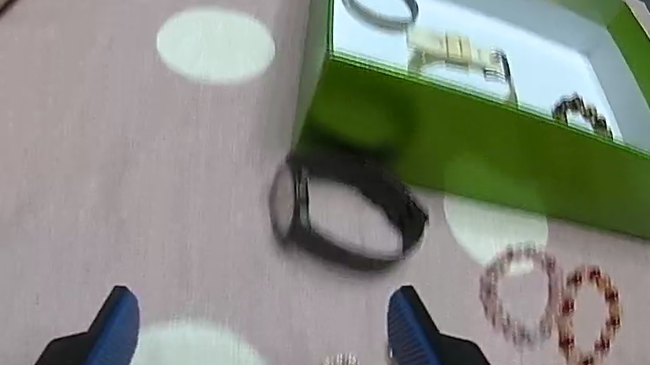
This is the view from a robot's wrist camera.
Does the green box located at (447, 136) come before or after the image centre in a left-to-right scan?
after

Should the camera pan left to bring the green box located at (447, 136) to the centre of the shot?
no

